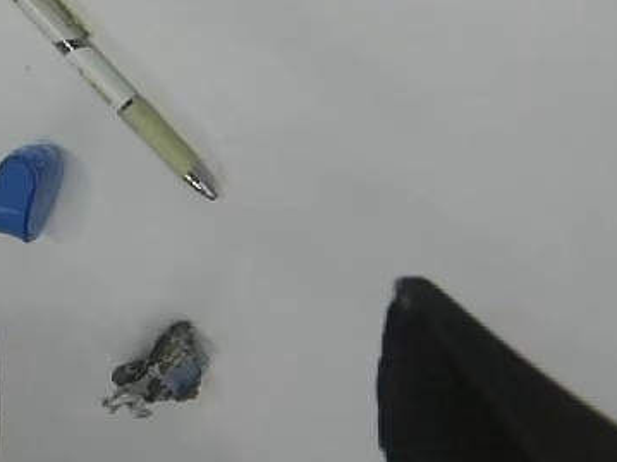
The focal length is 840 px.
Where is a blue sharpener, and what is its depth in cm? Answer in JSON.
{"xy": [28, 177], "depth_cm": 33.9}
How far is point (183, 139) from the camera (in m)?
0.364
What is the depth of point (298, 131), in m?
0.356
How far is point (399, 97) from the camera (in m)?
0.348
